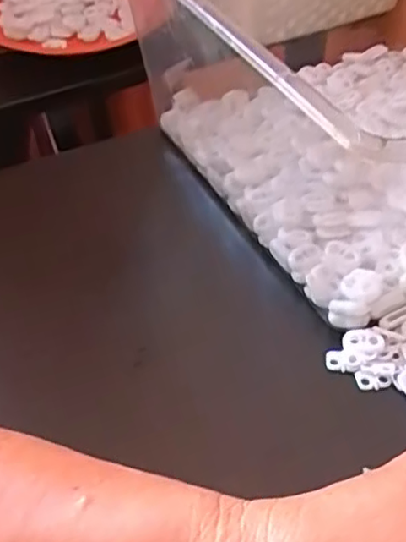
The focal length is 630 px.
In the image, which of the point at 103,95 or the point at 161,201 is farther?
the point at 103,95

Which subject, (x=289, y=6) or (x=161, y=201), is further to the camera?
(x=289, y=6)

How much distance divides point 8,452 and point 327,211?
23.9cm

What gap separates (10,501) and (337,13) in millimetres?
542

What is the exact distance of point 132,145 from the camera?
0.502m

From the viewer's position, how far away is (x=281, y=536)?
19.3 cm

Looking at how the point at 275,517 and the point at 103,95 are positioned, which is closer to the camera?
the point at 275,517

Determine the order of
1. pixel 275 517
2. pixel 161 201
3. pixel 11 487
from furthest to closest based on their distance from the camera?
pixel 161 201 > pixel 11 487 > pixel 275 517

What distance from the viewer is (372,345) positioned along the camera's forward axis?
13.48 inches

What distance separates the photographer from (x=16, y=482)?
235mm

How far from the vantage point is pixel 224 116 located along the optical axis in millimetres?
495

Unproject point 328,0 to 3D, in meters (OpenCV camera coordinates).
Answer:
(0.116, -0.245, 0.598)

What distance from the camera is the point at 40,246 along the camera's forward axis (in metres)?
0.486

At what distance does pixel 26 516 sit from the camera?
22.4cm

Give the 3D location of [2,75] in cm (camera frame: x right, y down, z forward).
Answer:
(-17.8, -17.2, 58.7)

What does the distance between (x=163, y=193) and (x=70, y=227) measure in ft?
0.250

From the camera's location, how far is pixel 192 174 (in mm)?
471

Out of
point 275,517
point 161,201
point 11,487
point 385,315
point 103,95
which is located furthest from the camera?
point 103,95

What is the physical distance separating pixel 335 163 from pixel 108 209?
17.1cm

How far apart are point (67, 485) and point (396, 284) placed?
21.7 centimetres

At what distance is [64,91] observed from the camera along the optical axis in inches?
21.97

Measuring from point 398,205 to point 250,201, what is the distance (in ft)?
0.307

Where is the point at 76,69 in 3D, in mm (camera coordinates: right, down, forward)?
(-104, -165, 544)
